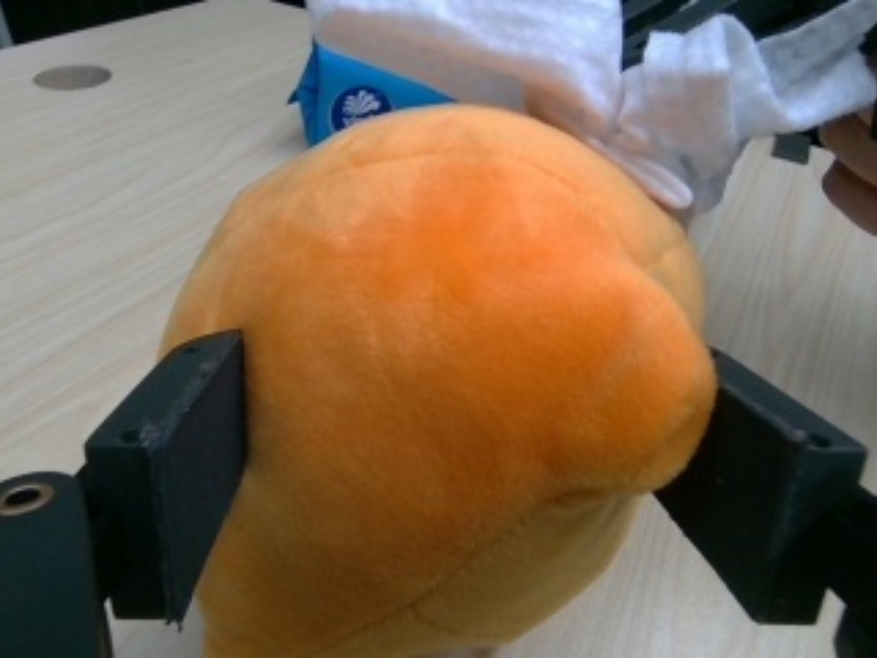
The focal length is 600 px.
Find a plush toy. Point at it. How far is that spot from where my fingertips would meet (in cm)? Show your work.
Where the fingertips would meet: pixel (437, 368), depth ≈ 11.4 cm
Plush toy: pixel (437, 316), depth ≈ 7.2 cm
Forward = object depth - fingertip depth = 7.2 - 11.4 = -4.2 cm
Right of the fingertips ≈ -0.3 cm
Down from the fingertips ≈ -0.9 cm
Straight-line distance = √(forward² + right² + down²) = √((-4.2)² + (-0.3)² + (-0.9)²) = 4.3 cm
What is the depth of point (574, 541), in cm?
8.3
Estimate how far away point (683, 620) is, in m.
0.158
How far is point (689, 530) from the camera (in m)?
0.086
